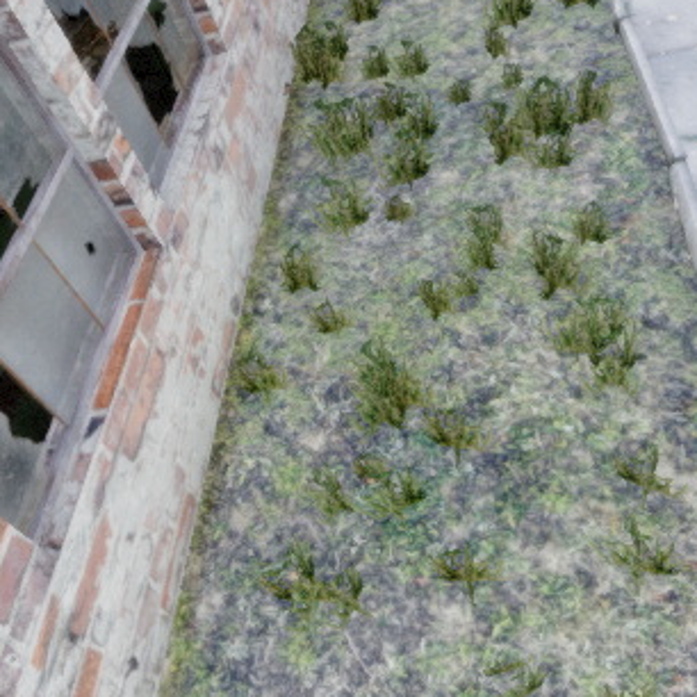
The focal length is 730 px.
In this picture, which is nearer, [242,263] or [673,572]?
[673,572]

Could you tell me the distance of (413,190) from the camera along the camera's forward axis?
17.7ft

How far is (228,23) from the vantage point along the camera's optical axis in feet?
16.9

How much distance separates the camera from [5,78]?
3081 mm

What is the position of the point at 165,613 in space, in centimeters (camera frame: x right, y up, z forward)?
(-97, -132, 394)

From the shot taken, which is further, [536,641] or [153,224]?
[153,224]

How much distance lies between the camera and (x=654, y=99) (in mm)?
5102

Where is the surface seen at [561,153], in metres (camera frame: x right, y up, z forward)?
(1.43, 1.37, 5.05)

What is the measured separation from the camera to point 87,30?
8234 millimetres

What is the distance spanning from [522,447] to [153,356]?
2.00 metres

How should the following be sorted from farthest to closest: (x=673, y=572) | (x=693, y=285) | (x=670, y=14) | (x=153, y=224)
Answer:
(x=670, y=14) → (x=693, y=285) → (x=153, y=224) → (x=673, y=572)

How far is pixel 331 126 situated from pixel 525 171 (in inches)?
59.0

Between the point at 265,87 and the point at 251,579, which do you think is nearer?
the point at 251,579

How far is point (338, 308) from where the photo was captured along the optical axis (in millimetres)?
4924

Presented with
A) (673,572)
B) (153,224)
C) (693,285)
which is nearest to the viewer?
(673,572)

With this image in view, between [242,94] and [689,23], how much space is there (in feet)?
11.5

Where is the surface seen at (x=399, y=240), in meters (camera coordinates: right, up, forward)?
(0.34, 0.79, 5.13)

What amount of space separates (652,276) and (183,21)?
354 cm

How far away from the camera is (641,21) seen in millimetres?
5827

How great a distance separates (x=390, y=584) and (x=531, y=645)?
67 cm

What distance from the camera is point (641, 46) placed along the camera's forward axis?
17.9 feet

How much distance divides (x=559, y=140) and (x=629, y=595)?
2805 mm

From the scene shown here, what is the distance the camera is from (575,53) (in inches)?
229
